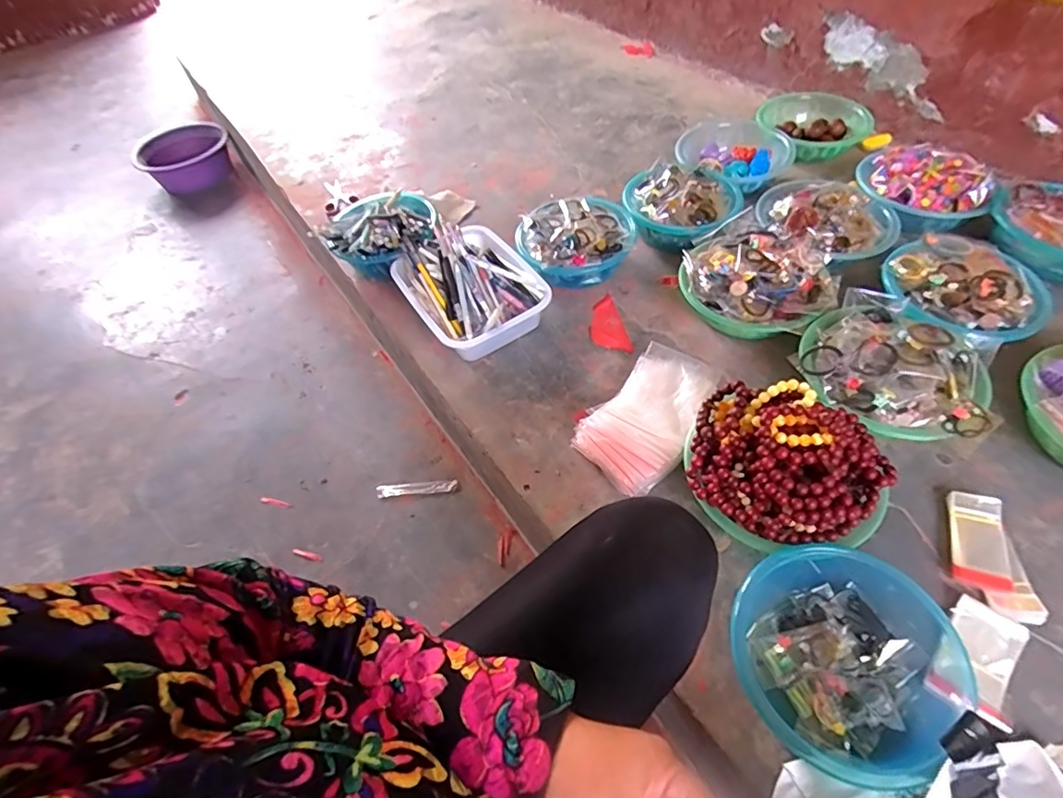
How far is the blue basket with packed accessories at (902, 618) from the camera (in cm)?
58.0
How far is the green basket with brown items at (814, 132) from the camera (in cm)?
121.5
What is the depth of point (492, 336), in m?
0.905
